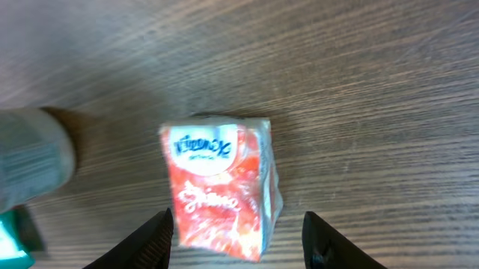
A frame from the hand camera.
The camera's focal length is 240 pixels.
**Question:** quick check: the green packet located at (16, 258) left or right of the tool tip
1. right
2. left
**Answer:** 2. left

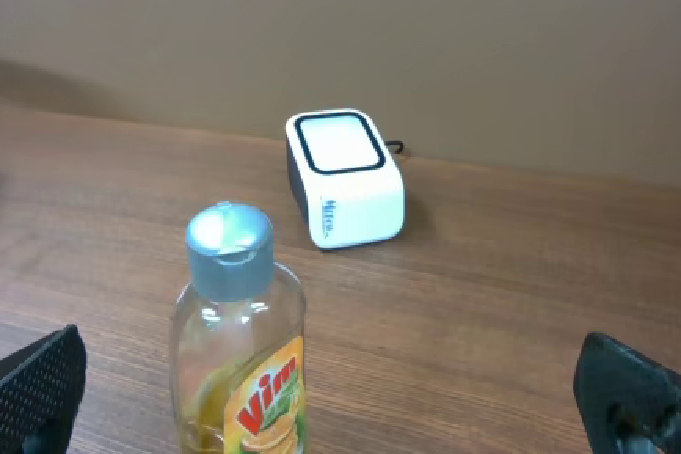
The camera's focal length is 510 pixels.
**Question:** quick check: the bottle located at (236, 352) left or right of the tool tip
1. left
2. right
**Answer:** 1. left

